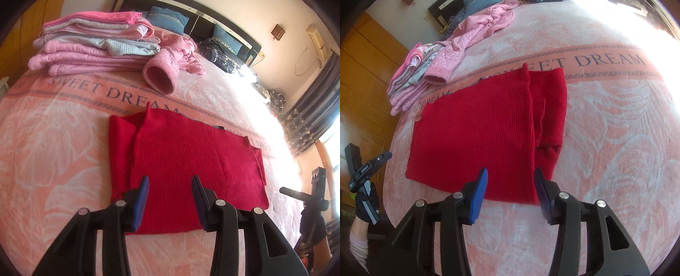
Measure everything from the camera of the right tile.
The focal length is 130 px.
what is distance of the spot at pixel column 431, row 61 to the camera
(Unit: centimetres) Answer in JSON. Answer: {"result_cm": 39.3}
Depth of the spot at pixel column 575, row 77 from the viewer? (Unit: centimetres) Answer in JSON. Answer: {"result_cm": 21.1}
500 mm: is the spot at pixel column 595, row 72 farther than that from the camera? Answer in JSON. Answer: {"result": false}
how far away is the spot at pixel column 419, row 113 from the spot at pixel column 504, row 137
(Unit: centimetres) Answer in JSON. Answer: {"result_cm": 46.5}
